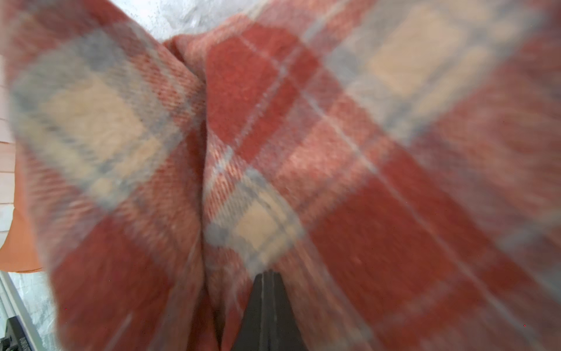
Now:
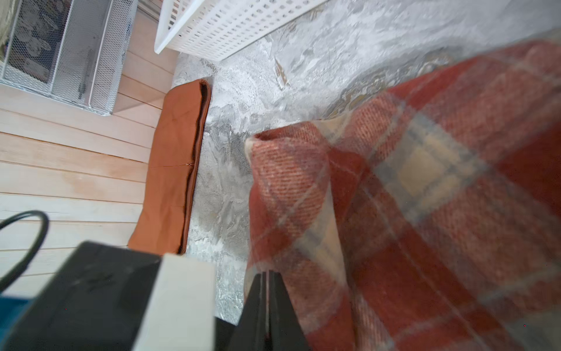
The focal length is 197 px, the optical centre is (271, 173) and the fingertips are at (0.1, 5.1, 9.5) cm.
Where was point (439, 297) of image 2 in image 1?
[441, 249]
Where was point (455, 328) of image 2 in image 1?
[464, 296]
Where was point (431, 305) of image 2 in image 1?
[430, 267]
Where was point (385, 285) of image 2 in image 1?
[359, 246]
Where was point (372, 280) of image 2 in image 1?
[339, 240]
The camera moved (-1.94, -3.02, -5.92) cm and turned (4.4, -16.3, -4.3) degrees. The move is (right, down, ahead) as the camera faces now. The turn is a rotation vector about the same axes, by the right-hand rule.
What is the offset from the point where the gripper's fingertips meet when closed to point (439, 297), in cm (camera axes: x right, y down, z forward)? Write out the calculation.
Same point in image 1: (441, 249)
Lens distortion: small
Corrected for the turn = (441, 249) rotated by (-4.4, 16.3, 4.3) degrees = (578, 323)
Disparity in x = 578 - 439 = 139 px
Pixels from centre = 578 - 271 = 307 px
Depth = (focal length * move right - pixels from centre * move ahead) / disparity = (197 * (-1.94) - 307 * (-5.92)) / 139 = (-382.18 - (-1817.44)) / 139 = 1435.26 / 139 = 10.3 cm
Right of the camera ~ 8.9 cm
Down from the camera ~ 6.0 cm
Offset = (right, down, depth) - fingertips = (8.9, 6.0, 10.3) - (0.1, 5.1, 9.5) = (8.8, 0.9, 0.8) cm
Between the fingers? no
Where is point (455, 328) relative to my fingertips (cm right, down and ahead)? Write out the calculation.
Same point in image 1: (464, 296)
Lens distortion: small
Corrected for the turn = (464, 296) rotated by (-4.4, 16.3, 4.3) degrees = (629, 410)
Disparity in x = 629 - 455 = 174 px
Pixels from centre = 629 - 271 = 358 px
Depth = (focal length * move right - pixels from centre * move ahead) / disparity = (197 * (-1.94) - 358 * (-5.92)) / 174 = (-382.18 - (-2119.36)) / 174 = 1737.18 / 174 = 10.0 cm
Right of the camera ~ 9.4 cm
Down from the camera ~ 7.4 cm
Offset = (right, down, depth) - fingertips = (9.4, 7.4, 10.0) - (0.1, 5.1, 9.5) = (9.3, 2.3, 0.5) cm
Between the fingers? no
